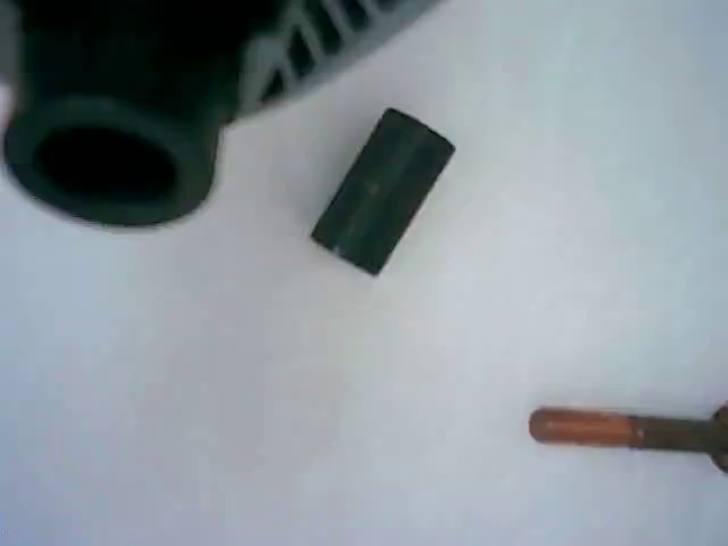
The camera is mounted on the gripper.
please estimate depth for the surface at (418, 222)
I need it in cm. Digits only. 26.6
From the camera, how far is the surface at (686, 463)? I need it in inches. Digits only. 8.2
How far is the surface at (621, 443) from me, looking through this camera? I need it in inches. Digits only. 8.1
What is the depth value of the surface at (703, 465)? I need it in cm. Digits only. 20.5
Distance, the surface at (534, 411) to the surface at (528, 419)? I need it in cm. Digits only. 0.4
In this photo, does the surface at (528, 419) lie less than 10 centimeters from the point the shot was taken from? No
